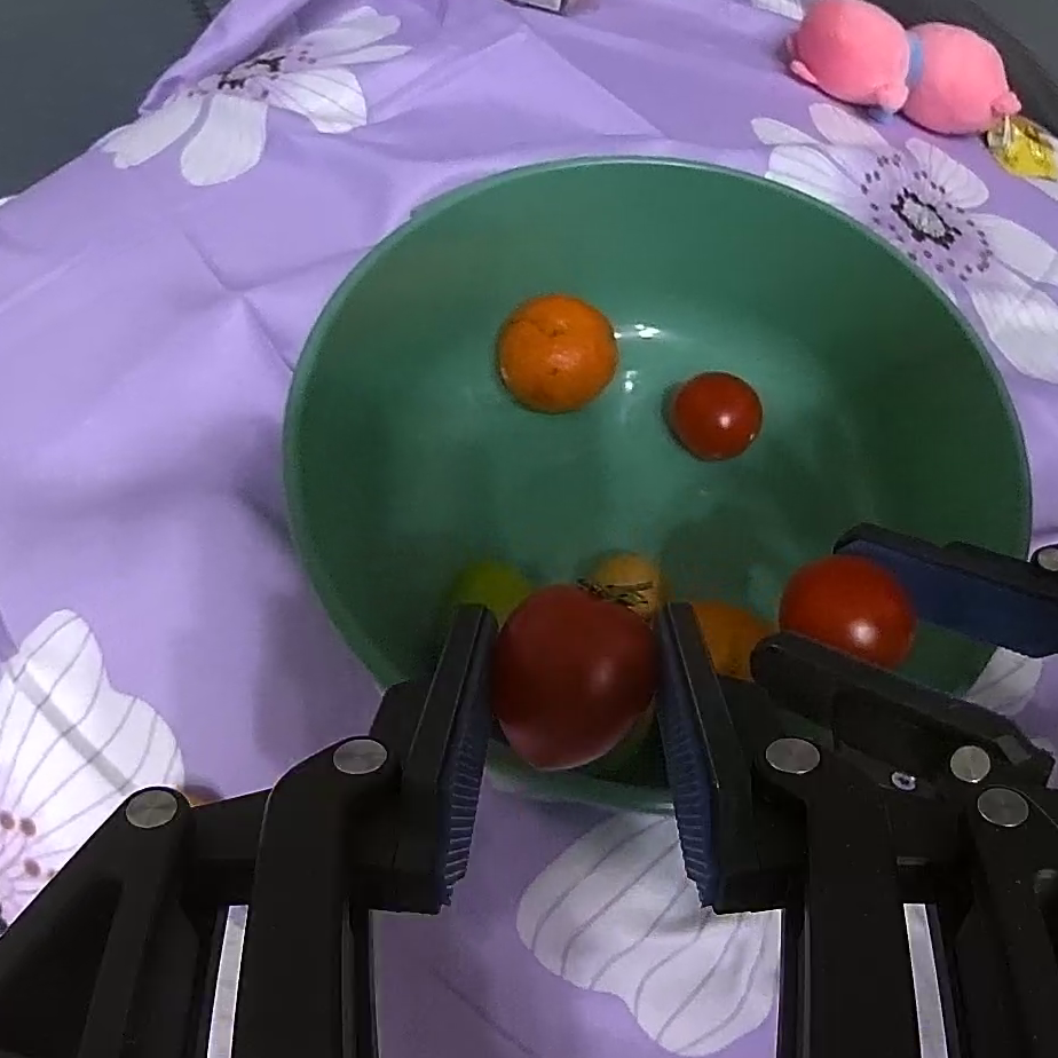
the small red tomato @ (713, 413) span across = 3.1 centimeters
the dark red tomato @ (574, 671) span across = 2.6 centimeters
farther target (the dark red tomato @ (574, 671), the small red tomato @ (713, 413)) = The small red tomato
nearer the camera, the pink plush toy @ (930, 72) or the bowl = The bowl
